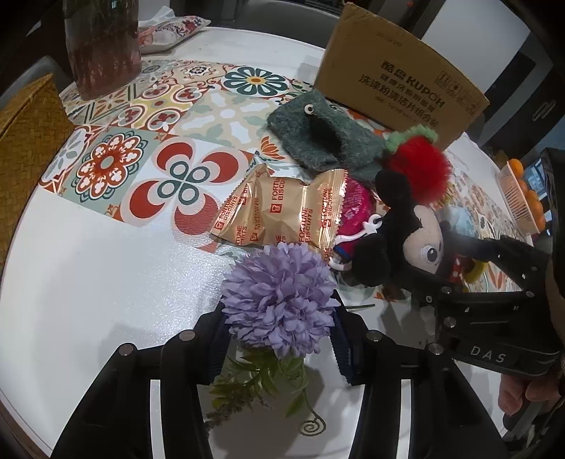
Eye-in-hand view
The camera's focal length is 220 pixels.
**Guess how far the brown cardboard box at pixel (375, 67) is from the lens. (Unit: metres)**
0.189

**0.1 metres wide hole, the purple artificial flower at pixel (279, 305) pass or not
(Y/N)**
Y

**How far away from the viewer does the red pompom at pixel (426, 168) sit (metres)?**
0.170

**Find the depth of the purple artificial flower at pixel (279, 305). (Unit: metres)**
0.089

